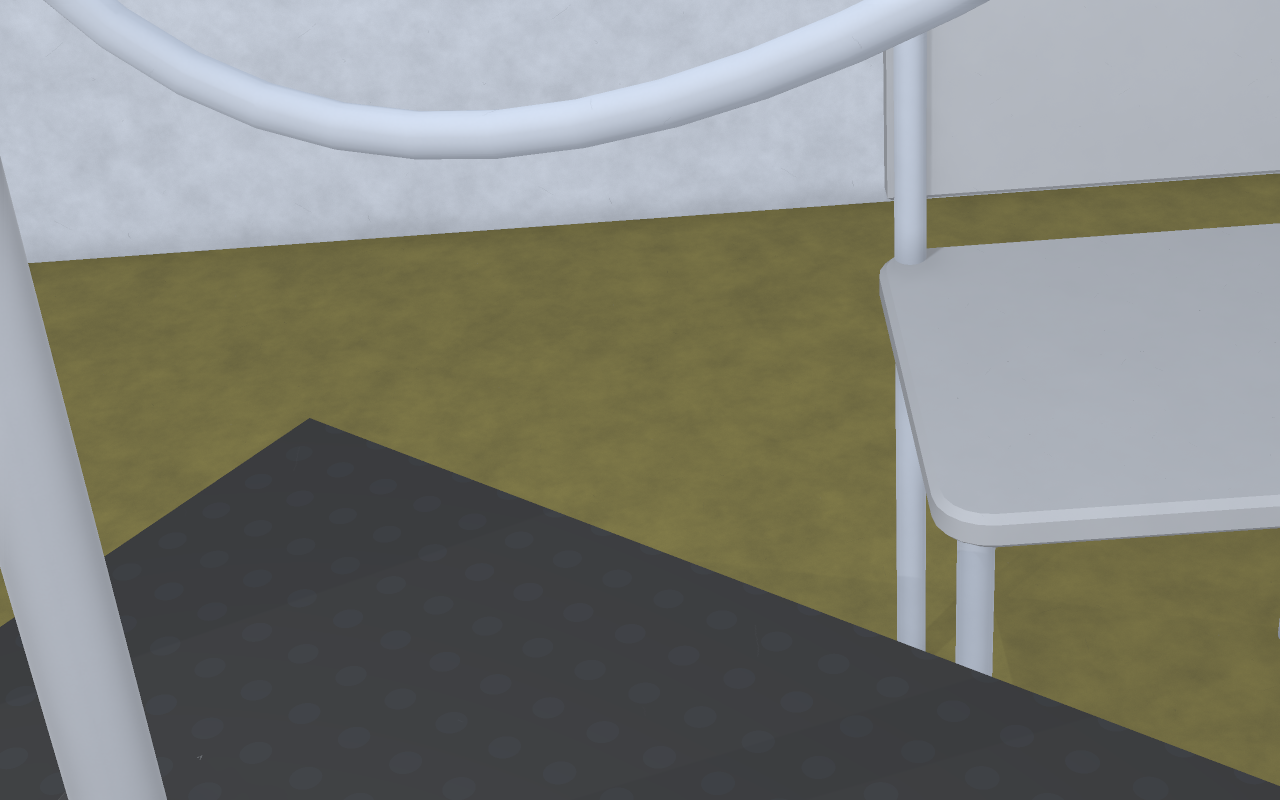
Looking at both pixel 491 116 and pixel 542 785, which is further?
pixel 542 785

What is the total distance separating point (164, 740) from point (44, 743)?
4.4cm

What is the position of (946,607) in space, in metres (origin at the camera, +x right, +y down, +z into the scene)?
(0.317, 0.215, 2.153)

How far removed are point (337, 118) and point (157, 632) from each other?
0.394 metres

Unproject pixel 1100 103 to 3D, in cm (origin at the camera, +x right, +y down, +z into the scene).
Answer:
(39.0, -25.1, 176.3)

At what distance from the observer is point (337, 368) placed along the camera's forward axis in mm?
2652

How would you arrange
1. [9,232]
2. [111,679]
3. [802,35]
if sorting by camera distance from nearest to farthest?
[802,35], [9,232], [111,679]

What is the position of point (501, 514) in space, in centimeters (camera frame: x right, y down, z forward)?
(-5.7, 4.7, 85.0)

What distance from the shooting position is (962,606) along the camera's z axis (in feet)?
5.107

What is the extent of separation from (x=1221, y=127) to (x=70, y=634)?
1.402m

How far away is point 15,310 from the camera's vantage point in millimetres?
524

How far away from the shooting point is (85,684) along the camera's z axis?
58.3 centimetres

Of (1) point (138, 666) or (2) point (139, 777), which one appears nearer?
(2) point (139, 777)

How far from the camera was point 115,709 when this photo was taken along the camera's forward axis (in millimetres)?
592

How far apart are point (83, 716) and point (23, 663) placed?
216 mm

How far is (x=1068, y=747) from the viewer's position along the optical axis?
0.709m

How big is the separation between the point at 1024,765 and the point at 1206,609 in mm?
1488

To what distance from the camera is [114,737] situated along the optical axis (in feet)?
1.953

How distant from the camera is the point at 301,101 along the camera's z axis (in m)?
0.459

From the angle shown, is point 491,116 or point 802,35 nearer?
point 802,35

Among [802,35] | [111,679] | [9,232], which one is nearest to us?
[802,35]

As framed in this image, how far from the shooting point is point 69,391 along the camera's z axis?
8.697 ft

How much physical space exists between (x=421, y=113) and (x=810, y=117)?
8.039 ft
